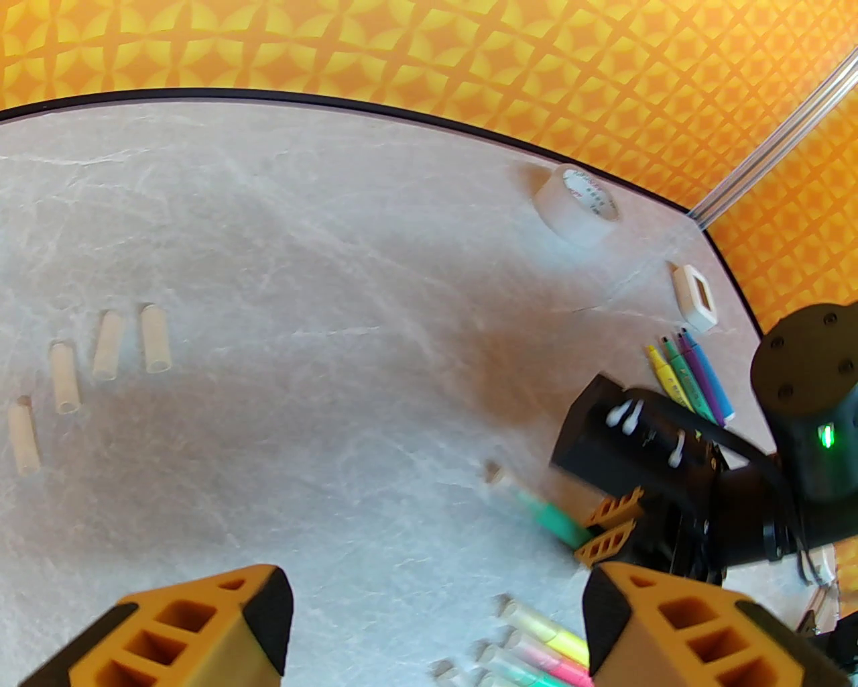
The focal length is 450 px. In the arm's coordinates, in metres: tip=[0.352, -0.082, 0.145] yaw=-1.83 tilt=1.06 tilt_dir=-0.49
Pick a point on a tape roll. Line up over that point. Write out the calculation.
Tape roll: at (582, 213)
Going straight down, the gripper lands at: (301, 583)
Offset right in the image ≈ 0.224 m
Offset up in the image ≈ 0.321 m
Image right, in the arm's axes = (cos(yaw), sin(yaw)) = (cos(-1.83), sin(-1.83)) = (-0.256, -0.967)
Image up, in the arm's axes = (-sin(yaw), cos(yaw)) = (0.967, -0.256)
Move = offset right · image right + offset up · image up = 0.224 · (-0.256, -0.967) + 0.321 · (0.967, -0.256) = (0.253, -0.299) m
Target = tip + move = (0.352, -0.082) + (0.253, -0.299) = (0.605, -0.381) m
Length of the move = √(0.253² + (-0.299)²) = 0.392 m
Lined up to begin with (within 0.02 m)? 0.392 ≥ 0.02, so no
